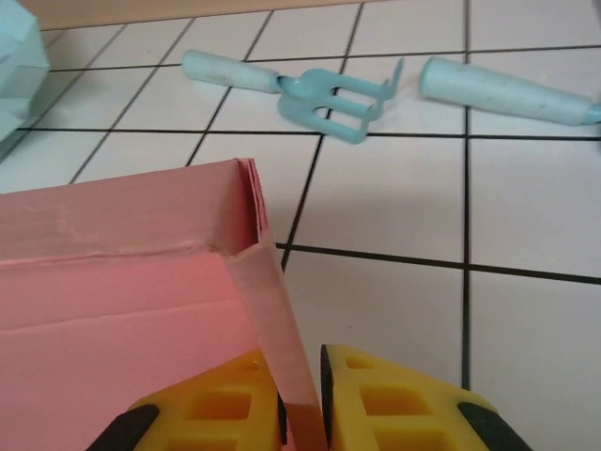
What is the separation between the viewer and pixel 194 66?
1.096 ft

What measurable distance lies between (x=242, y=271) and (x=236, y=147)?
24.5 cm

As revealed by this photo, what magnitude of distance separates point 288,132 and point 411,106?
0.094 metres

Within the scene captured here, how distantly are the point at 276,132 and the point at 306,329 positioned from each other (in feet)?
0.526

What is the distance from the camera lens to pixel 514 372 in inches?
6.40

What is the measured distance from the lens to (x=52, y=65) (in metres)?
0.439

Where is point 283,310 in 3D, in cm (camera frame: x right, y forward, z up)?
(-0.3, 6.0, -1.3)

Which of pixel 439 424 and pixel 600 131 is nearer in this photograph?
pixel 439 424

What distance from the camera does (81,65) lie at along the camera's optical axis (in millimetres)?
424

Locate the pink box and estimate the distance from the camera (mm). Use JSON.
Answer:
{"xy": [113, 282], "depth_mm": 91}

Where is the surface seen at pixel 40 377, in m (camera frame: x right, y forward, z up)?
(-0.077, 0.108, -0.044)

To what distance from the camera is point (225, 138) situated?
295mm

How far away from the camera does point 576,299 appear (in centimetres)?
17.5

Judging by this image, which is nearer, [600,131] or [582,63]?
[600,131]

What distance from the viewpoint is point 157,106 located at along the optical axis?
0.342 metres

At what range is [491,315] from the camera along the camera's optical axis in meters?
0.179

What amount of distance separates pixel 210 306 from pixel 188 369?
2.5 cm

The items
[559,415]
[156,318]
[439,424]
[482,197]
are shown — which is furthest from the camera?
[482,197]
